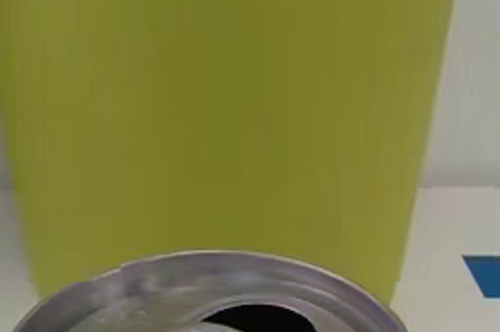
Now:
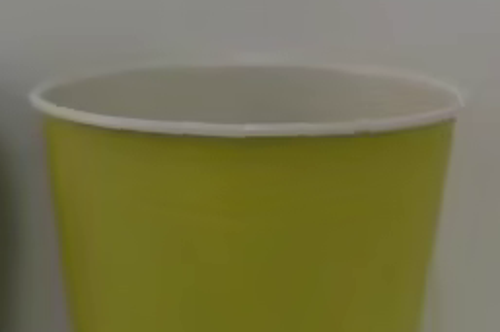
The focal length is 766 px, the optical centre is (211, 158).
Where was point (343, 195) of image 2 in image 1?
out of view
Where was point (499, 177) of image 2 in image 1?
out of view
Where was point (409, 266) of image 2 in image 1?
out of view
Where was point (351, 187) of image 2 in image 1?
out of view
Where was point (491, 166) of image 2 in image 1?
out of view
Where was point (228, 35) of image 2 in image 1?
out of view
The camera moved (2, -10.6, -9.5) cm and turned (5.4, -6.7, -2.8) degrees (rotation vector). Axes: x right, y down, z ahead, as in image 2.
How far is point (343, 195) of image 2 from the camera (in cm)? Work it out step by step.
In image 1: out of view, so can't triangulate
Depth by eye ≈ 28.7 cm
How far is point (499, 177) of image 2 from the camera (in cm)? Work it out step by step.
In image 1: out of view, so can't triangulate
Depth by eye ≈ 45.6 cm
